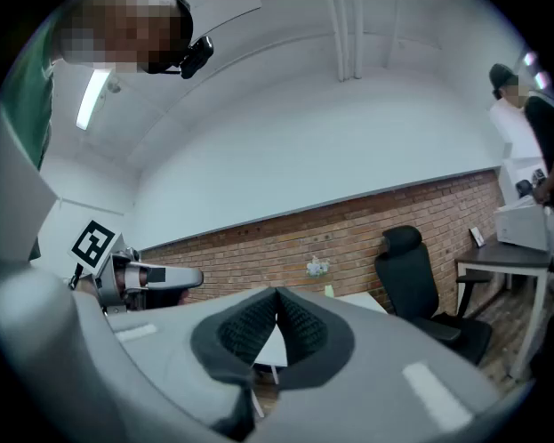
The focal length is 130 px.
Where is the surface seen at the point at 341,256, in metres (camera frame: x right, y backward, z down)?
(0.465, -0.893, 0.253)

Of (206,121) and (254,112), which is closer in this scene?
(254,112)

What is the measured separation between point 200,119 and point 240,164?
142.6cm

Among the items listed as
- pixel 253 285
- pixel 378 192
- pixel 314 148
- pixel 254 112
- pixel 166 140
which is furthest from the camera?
pixel 166 140

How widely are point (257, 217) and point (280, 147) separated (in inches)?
24.74

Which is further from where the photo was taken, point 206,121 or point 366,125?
point 206,121

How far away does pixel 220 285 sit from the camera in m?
1.166

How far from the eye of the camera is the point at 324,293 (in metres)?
0.884

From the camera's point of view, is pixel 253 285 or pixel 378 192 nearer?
pixel 378 192

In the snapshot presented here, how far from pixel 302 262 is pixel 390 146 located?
113.7 cm

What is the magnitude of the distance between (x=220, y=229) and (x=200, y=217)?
0.273 m

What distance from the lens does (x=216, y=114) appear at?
59.40 inches

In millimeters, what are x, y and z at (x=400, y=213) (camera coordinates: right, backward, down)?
(929, -795, -61)

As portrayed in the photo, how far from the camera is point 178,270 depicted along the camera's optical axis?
151 millimetres

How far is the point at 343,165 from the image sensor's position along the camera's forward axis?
2.822ft

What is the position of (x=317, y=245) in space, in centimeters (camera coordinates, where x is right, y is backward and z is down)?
(30.2, -96.1, 17.5)

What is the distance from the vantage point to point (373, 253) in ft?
2.697

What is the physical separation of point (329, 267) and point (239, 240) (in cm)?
77.9

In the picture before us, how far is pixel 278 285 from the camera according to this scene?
99.9 cm

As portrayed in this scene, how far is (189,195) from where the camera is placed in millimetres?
1321

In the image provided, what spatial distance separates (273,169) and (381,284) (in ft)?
3.902

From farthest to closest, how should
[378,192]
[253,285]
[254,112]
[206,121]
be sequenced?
1. [206,121]
2. [254,112]
3. [253,285]
4. [378,192]

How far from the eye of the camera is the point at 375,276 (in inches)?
31.04
